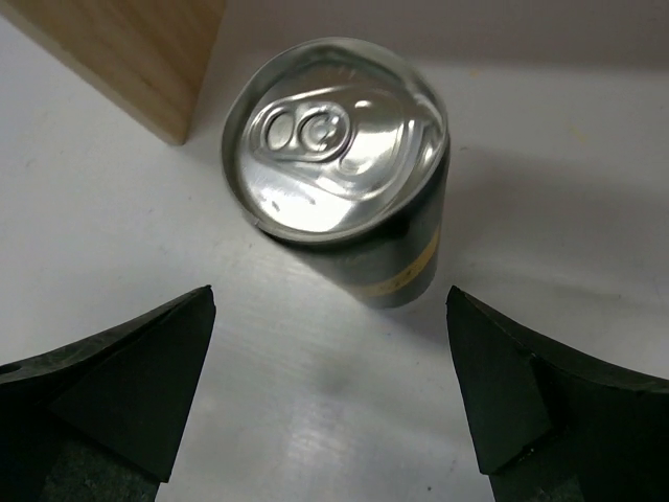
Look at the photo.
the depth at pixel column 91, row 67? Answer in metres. 0.209 metres or so.
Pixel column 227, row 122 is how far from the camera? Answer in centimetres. It's about 10.2 centimetres away.
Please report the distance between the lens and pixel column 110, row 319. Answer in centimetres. 26.2 centimetres from the camera.
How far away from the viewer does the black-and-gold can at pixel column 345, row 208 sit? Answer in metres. Around 0.093 metres.
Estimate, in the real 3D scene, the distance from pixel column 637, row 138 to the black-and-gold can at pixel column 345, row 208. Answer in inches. Approximately 8.4 inches.
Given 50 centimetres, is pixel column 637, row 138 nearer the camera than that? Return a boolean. true
